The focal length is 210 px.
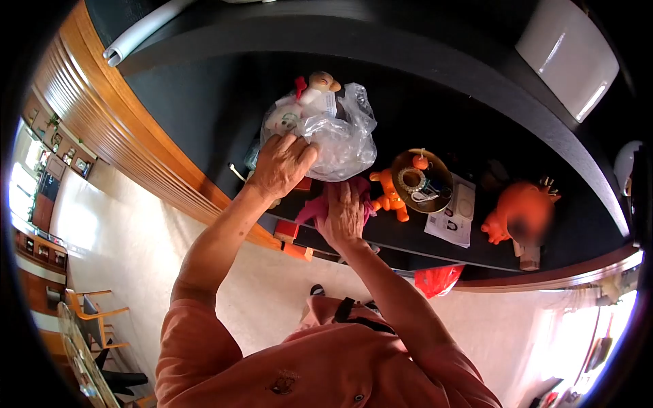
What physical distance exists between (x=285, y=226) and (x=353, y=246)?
1.708ft

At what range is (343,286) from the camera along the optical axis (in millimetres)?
1445

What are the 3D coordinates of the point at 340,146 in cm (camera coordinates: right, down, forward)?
(1.6, -8.6, 33.5)

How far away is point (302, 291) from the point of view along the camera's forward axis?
1394 millimetres

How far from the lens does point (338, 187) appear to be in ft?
1.645

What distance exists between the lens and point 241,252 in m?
1.370

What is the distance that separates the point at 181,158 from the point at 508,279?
1078 millimetres

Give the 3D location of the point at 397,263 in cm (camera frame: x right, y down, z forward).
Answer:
(31.0, 29.8, 89.2)

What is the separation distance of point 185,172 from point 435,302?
1.612 m

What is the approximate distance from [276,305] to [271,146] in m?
1.363

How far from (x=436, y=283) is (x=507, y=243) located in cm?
31.6

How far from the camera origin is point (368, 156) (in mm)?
339

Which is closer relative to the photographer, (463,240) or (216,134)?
(216,134)

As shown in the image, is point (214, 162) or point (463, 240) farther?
point (463, 240)

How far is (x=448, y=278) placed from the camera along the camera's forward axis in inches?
26.89

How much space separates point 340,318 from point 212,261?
0.292m

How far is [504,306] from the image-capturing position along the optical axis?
1.265 m

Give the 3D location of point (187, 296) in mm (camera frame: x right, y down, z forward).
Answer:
(-220, 151, 240)

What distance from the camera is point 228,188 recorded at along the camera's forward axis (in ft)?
1.500

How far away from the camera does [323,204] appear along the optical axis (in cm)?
49.1
